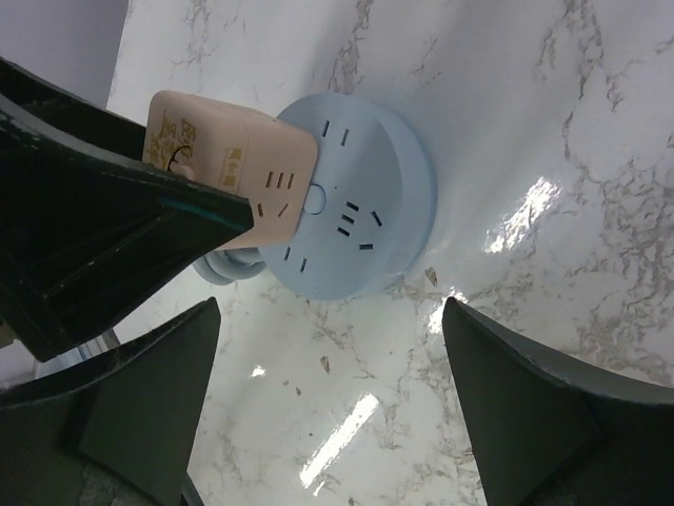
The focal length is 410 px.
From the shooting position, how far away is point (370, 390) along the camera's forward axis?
8.89 inches

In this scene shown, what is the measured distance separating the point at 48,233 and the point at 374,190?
11.8cm

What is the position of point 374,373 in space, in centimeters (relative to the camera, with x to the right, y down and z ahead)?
(2.1, 6.5, 22.3)

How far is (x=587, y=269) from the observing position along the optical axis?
15.4cm

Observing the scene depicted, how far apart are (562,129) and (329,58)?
0.13 m

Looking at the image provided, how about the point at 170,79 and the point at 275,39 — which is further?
the point at 170,79

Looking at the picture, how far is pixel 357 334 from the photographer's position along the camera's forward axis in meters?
0.23

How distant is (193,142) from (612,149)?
0.15m

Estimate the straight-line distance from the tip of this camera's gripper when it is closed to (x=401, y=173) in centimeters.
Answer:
6.5

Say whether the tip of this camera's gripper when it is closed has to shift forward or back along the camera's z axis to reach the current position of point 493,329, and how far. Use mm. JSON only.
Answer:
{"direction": "back", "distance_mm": 38}

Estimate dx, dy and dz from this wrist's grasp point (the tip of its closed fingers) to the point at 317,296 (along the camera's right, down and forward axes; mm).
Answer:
(-7, 0, 54)

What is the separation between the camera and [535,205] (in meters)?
0.16

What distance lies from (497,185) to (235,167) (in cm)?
10.8

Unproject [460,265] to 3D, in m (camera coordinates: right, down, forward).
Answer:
(0.057, 0.005, 0.186)

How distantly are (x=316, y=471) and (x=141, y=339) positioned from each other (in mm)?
196

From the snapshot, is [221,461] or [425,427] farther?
[221,461]

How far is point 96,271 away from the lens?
0.13m

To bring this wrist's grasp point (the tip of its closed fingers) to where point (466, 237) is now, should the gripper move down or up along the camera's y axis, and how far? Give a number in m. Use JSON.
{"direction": "up", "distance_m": 0.028}

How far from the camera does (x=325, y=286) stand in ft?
0.66

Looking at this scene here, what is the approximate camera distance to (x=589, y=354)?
15.6 cm

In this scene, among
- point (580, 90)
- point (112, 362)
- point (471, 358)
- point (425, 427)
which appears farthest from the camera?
point (425, 427)

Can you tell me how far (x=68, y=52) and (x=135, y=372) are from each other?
1.463 feet

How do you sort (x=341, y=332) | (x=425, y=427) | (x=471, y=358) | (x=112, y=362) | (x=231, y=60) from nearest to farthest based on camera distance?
1. (x=112, y=362)
2. (x=471, y=358)
3. (x=425, y=427)
4. (x=341, y=332)
5. (x=231, y=60)

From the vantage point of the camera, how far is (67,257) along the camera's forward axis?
0.12 meters

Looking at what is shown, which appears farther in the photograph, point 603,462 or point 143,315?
point 143,315

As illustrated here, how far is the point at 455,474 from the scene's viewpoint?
0.20m

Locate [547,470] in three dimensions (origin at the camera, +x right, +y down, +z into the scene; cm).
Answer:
(4.0, 4.1, 7.8)
